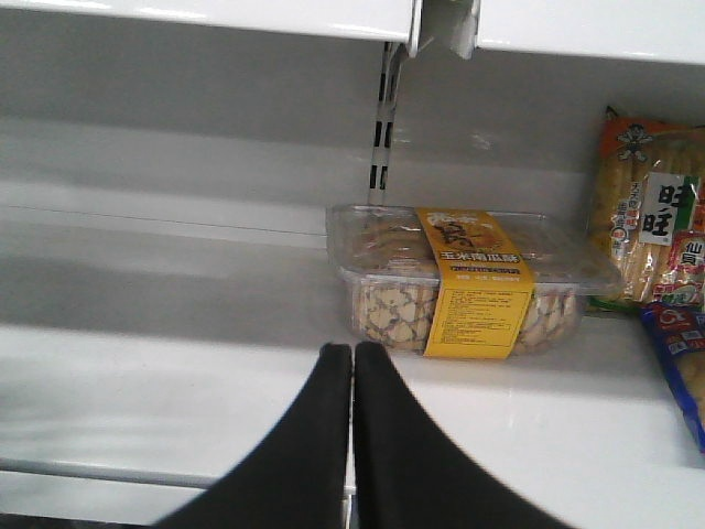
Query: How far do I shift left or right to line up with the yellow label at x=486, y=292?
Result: 10.5cm right
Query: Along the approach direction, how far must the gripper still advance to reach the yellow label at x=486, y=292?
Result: 26.6cm
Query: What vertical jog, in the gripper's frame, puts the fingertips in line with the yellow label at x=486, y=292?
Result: 10.8cm down
